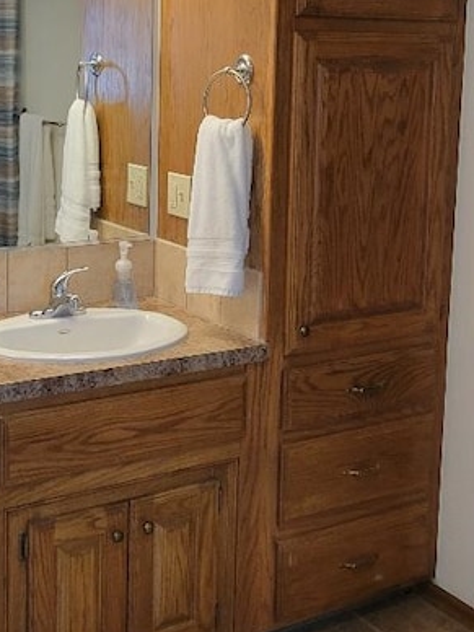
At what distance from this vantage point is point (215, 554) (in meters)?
2.54

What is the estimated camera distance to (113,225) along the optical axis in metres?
2.74

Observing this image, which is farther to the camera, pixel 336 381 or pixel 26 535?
pixel 336 381

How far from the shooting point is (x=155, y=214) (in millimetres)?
2781

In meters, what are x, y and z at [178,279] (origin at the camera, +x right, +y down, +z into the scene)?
(-0.15, -0.09, 2.73)

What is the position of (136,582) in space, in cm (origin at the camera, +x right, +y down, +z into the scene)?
(-22, 58, 242)

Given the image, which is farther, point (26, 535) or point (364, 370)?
point (364, 370)

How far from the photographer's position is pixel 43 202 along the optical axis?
2.61 meters

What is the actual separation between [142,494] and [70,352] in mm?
377

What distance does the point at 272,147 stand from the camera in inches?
93.5

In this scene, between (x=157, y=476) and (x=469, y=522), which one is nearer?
(x=157, y=476)

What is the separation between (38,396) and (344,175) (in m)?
0.88

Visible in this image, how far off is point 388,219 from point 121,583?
105cm

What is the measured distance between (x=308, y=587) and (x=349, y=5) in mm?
1407

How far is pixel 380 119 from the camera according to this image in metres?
2.53

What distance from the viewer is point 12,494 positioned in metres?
2.19

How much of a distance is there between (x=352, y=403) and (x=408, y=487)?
32 cm

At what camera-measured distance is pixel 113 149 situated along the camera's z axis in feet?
8.88

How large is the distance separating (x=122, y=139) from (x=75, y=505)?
954 millimetres

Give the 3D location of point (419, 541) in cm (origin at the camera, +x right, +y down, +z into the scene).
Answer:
(48, 58, 291)

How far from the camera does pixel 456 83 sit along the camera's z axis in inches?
104
